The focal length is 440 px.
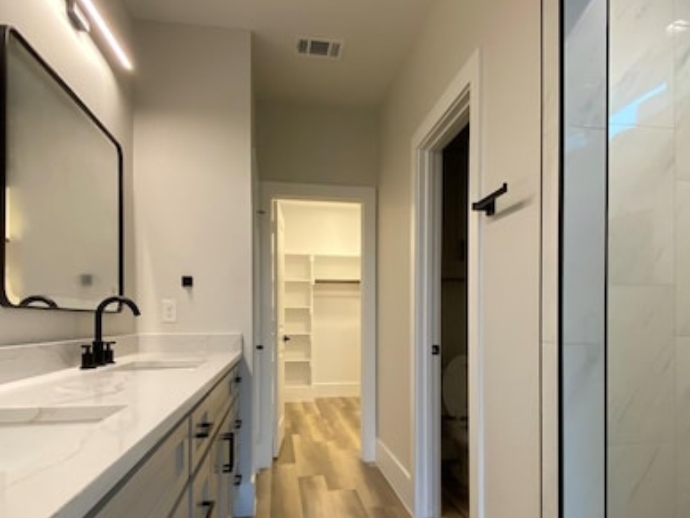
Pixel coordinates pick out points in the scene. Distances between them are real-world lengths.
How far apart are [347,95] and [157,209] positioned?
1.59 meters

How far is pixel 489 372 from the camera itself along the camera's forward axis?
1530 millimetres

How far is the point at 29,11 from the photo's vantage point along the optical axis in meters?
1.56

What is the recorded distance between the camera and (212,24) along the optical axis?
102 inches

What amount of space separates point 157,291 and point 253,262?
21.6 inches

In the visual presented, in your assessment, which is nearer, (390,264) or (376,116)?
(390,264)

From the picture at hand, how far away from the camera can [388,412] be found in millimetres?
2850

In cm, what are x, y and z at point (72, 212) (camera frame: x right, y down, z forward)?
(-104, -16, 175)

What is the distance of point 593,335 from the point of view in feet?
3.83

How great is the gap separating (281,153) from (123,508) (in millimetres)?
2959

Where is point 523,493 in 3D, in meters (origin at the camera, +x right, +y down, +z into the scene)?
(0.56, 0.74, 1.27)

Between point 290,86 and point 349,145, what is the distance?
566 mm

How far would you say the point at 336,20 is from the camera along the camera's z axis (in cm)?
255

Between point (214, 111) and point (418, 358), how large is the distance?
1.74m

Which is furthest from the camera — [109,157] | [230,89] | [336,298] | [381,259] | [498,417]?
[336,298]

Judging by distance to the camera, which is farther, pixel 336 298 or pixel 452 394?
pixel 336 298

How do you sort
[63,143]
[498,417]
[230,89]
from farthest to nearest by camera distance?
[230,89] > [63,143] > [498,417]

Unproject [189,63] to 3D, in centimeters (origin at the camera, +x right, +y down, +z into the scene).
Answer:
(-84, -103, 259)

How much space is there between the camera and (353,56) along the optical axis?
112 inches

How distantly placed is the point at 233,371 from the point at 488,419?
3.90 feet

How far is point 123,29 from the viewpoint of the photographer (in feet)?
7.84

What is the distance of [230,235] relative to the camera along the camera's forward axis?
2474mm

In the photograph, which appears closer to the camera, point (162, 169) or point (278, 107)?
point (162, 169)
